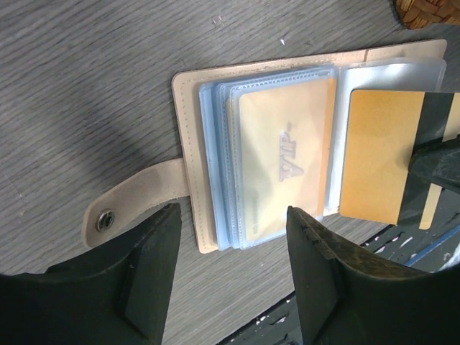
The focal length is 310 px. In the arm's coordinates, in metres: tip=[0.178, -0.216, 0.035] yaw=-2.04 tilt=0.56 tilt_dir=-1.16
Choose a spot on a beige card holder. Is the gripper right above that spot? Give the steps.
Beige card holder: pixel (169, 181)
Where the gripper would land: (220, 196)
Gap right in the image ≈ -0.025 m
Gap up in the image ≈ 0.010 m
Image right, in the arm's axes = (cos(yaw), sin(yaw)) = (cos(-2.04), sin(-2.04)) = (-0.452, -0.892)
Image up, in the arm's axes = (-sin(yaw), cos(yaw)) = (0.892, -0.452)
Move = gap right × image right + gap up × image up = -0.025 × (-0.452, -0.892) + 0.010 × (0.892, -0.452) = (0.020, 0.018) m
Target = tip + move = (0.178, -0.216) + (0.020, 0.018) = (0.198, -0.198) m
Distance to move = √(0.020² + 0.018²) = 0.027 m
Lined up (within 0.02 m)? 0.027 ≥ 0.02, so no
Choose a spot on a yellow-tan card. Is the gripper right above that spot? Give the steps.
Yellow-tan card: pixel (397, 118)
Where the gripper would land: (220, 196)
Gap right in the image ≈ 0.095 m
Gap up in the image ≈ 0.036 m
Image right, in the arm's axes = (cos(yaw), sin(yaw)) = (cos(-2.04), sin(-2.04)) = (-0.452, -0.892)
Image up, in the arm's axes = (-sin(yaw), cos(yaw)) = (0.892, -0.452)
Move = gap right × image right + gap up × image up = 0.095 × (-0.452, -0.892) + 0.036 × (0.892, -0.452) = (-0.011, -0.101) m
Target = tip + move = (0.178, -0.216) + (-0.011, -0.101) = (0.167, -0.317) m
Distance to move = √((-0.011)² + (-0.101)²) = 0.102 m
Lined up (within 0.02 m)? 0.102 ≥ 0.02, so no
